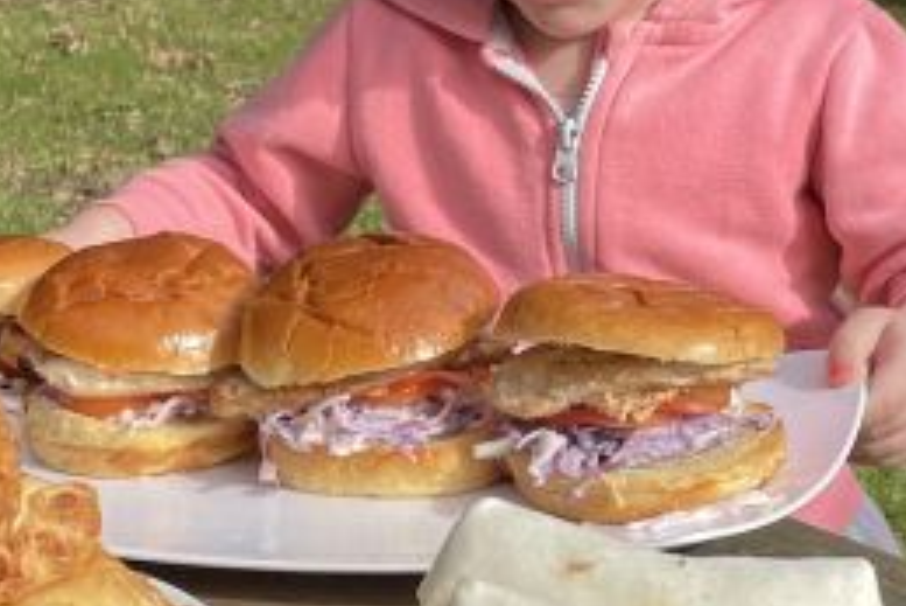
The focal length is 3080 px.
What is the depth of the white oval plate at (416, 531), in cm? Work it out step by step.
Opposite edges: (110, 552), (862, 411)
Actual span ≈ 27.5 cm
Apparent span = √((862 - 110)² + (552 - 411)²) = 765 px
Depth = focal length · actual span / apparent span = 3080 · 27.5 / 765 = 110.7 cm
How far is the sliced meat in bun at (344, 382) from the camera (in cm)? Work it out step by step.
Opposite edges: (223, 400), (482, 401)
Actual span ≈ 9.8 cm
Apparent span = √((482 - 223)² + (401 - 400)²) = 259 px
Depth = focal length · actual span / apparent span = 3080 · 9.8 / 259 = 116.5 cm
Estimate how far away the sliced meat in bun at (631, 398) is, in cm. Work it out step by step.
Opposite edges: (482, 355), (783, 353)
Actual span ≈ 11.1 cm
Apparent span = √((783 - 482)² + (355 - 353)²) = 301 px
Depth = focal length · actual span / apparent span = 3080 · 11.1 / 301 = 113.6 cm
